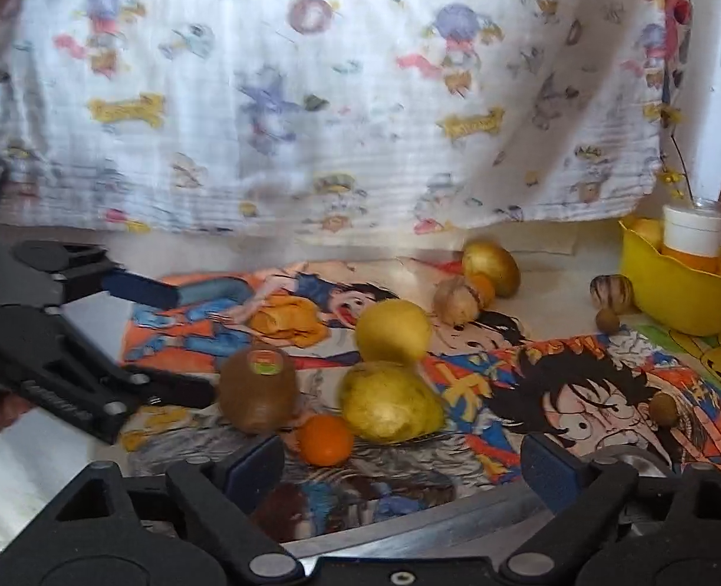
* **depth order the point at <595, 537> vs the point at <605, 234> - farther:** The point at <605, 234>
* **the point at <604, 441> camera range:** 29 centimeters
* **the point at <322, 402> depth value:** 31 centimeters
